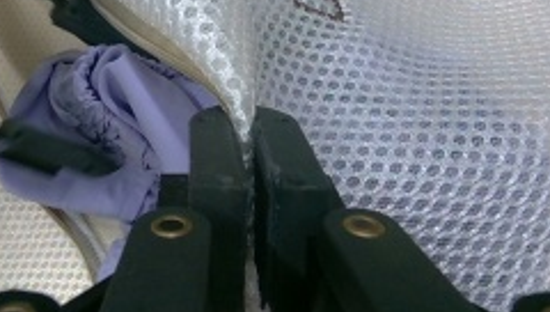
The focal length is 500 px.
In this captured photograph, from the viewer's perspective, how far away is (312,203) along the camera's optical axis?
0.077 meters

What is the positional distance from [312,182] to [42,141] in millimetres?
98

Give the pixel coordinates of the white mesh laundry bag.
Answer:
[448, 97]

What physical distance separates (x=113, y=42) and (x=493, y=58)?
0.134 metres

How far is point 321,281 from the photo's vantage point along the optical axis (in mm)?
76

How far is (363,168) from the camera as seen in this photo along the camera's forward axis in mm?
133

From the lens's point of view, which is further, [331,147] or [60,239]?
[60,239]

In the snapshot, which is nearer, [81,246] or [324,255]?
[324,255]

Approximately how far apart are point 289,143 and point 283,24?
0.265ft

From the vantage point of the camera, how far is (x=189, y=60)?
0.354 ft

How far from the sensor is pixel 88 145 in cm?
15.5

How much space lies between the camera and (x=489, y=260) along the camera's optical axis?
0.449ft

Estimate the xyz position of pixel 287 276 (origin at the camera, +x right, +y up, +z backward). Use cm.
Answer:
(0.2, -1.8, -8.0)

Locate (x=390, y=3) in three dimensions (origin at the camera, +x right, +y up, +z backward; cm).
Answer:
(4.3, 5.8, -19.4)

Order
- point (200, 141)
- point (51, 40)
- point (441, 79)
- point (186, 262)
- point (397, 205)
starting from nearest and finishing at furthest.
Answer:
point (186, 262) → point (200, 141) → point (397, 205) → point (441, 79) → point (51, 40)

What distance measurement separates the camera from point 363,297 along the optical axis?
6.0cm

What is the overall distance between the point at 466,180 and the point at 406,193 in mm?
18

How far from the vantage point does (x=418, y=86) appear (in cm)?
16.6
